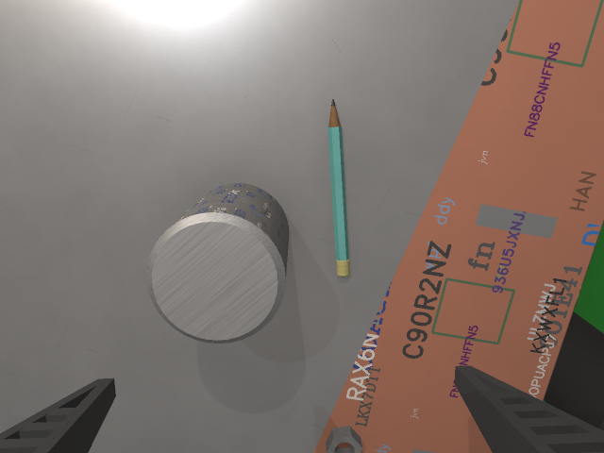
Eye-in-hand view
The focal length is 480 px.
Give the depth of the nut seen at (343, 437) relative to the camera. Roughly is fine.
39 cm
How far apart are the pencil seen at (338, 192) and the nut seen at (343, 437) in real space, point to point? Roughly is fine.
20 cm
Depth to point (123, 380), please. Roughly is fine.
39 cm
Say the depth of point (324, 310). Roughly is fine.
37 cm
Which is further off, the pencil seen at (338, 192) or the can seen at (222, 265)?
the pencil
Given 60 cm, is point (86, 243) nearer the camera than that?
yes
